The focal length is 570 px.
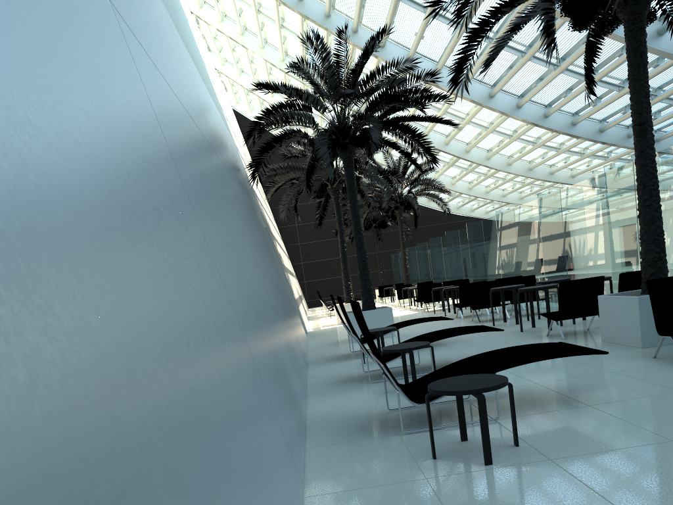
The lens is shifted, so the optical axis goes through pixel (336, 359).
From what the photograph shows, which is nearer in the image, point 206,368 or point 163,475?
point 163,475

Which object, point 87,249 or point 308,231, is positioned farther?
point 308,231

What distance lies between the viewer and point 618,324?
7597 millimetres

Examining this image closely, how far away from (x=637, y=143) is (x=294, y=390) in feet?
18.1

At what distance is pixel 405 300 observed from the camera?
1026 inches

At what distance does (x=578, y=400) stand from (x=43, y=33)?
15.4 feet

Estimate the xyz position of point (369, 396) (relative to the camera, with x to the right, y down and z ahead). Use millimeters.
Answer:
(379, 430, 6549)

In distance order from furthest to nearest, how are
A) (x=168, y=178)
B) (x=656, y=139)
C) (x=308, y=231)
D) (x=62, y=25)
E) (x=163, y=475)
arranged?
1. (x=308, y=231)
2. (x=656, y=139)
3. (x=168, y=178)
4. (x=62, y=25)
5. (x=163, y=475)

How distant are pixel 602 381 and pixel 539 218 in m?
9.12

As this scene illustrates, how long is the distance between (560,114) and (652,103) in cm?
319

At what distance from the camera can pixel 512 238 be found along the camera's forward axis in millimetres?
15375

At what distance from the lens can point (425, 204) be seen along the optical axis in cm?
3666

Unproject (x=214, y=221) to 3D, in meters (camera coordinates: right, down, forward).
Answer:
(-0.96, -1.09, 4.53)

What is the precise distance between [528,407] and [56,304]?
456 cm

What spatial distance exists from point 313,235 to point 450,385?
34.2 m

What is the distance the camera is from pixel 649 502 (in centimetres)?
292

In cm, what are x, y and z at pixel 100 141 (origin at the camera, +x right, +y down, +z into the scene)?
(-84, -78, 205)

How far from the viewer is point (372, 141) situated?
36.2ft

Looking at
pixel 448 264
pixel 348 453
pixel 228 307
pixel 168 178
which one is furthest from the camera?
pixel 448 264

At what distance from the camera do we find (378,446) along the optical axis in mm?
4560

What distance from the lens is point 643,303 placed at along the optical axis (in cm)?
706

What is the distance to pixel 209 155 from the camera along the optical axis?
642cm
